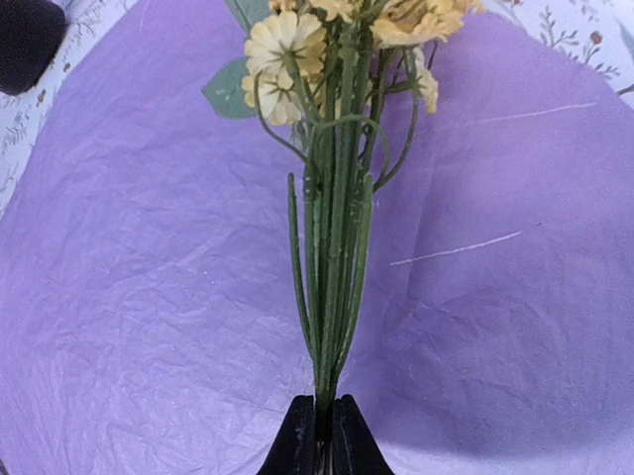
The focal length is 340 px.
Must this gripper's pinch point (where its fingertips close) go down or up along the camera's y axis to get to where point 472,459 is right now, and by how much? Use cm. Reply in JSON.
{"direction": "down", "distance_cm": 3.4}

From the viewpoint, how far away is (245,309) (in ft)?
0.432

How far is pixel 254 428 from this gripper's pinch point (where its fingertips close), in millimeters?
52

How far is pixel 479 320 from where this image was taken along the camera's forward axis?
107 millimetres

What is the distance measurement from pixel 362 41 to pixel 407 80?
2.5 cm

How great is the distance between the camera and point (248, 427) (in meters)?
0.126

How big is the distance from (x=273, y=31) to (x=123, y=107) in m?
0.132

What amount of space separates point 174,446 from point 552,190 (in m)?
0.203

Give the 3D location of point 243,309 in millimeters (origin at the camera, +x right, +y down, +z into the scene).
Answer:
(-30, 30, 132)

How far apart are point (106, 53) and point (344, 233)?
22.1 centimetres

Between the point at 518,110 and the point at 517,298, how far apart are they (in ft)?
0.240

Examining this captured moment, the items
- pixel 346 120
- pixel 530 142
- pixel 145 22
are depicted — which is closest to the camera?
pixel 346 120

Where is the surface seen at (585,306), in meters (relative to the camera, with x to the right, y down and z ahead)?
(0.099, 0.026, 0.096)

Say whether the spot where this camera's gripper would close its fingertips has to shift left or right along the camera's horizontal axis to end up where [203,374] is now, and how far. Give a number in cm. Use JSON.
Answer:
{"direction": "left", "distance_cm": 5.2}

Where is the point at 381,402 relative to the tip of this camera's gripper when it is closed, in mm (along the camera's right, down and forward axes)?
(22, 9, 20)

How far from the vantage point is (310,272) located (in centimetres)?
9.4

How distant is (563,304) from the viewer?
0.324 ft

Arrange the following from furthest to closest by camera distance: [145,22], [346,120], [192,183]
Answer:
[145,22] > [192,183] > [346,120]

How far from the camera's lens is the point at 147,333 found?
0.144m

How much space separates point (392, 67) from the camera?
0.101 meters

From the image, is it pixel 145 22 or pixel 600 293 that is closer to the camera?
pixel 600 293

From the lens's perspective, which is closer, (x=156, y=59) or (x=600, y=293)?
(x=600, y=293)

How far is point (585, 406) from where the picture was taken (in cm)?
9.0

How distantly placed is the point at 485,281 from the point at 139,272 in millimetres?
152

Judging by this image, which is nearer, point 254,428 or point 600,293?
point 600,293

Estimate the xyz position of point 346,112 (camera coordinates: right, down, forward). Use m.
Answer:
(0.008, -0.034, 0.088)

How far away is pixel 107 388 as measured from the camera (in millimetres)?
149
